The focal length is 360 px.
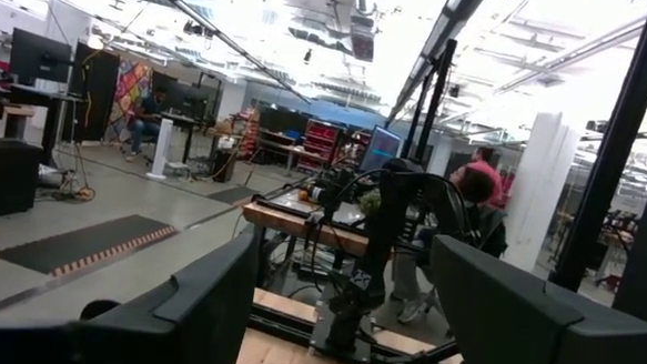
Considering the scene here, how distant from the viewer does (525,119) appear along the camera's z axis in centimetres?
498.9

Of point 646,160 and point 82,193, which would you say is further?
point 646,160

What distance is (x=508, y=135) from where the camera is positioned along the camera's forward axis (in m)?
5.069

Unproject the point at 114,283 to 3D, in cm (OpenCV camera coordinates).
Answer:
(-136.9, 66.6, 230.6)

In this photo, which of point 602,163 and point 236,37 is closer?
point 602,163

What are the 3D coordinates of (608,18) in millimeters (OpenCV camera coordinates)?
(2538, -1457, 3231)

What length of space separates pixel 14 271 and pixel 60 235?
627mm

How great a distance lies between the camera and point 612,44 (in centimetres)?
333.1

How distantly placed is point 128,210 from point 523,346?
13.543ft

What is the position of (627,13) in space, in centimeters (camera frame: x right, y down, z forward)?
(257.3, -142.2, 307.8)

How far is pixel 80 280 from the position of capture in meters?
2.229

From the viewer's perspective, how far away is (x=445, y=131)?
17.367 feet

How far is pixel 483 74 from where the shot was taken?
492.4 cm

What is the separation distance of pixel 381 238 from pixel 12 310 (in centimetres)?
214.2

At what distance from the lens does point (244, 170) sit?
19.937 feet

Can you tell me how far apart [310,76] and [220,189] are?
7.243ft

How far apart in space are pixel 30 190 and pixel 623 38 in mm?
5311

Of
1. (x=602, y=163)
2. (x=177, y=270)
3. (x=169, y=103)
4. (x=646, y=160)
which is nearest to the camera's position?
(x=602, y=163)

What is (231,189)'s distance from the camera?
18.443 ft

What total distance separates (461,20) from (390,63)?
2.866 m

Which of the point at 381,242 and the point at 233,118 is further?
the point at 233,118

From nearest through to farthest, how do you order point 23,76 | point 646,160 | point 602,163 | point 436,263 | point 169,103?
point 436,263 → point 602,163 → point 23,76 → point 646,160 → point 169,103

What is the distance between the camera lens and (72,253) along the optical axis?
2.522 metres
